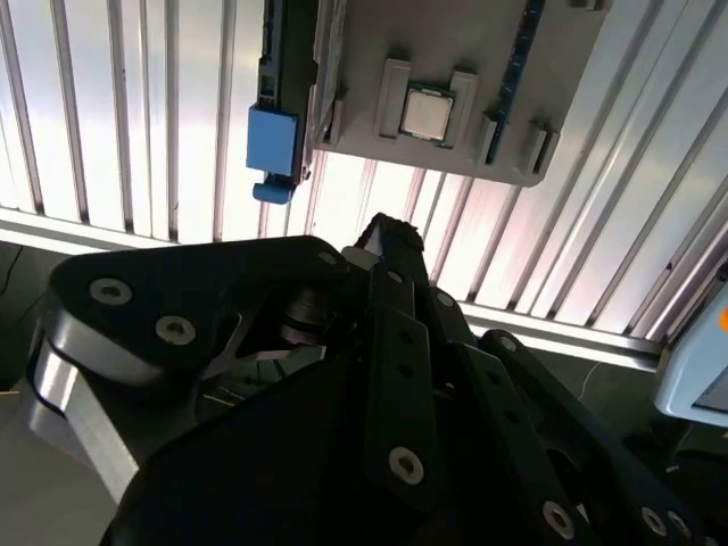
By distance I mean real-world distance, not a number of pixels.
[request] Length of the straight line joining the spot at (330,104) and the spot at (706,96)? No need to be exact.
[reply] 274 mm
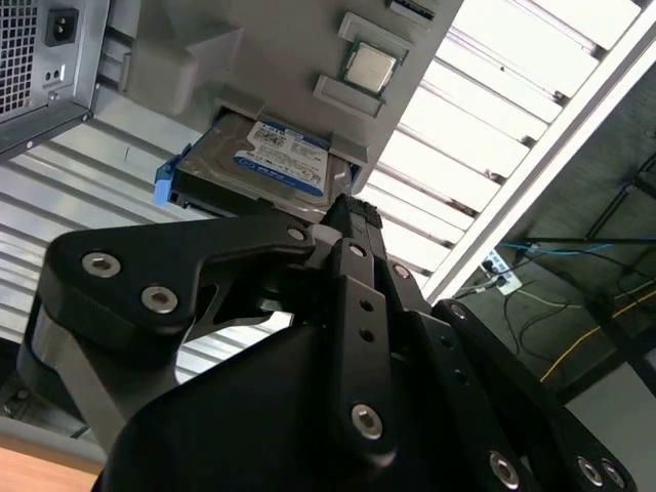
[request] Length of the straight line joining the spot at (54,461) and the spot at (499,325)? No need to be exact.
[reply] 1434 mm
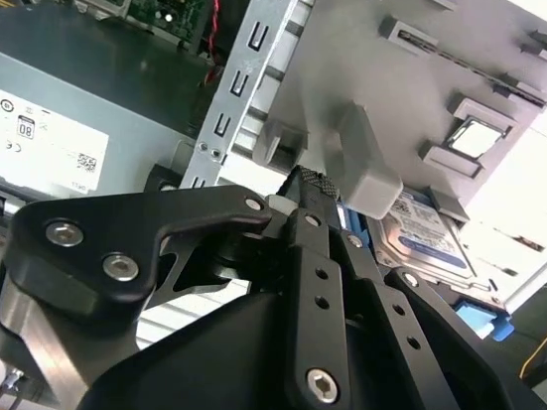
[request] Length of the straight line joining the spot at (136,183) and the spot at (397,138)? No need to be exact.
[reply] 238 mm
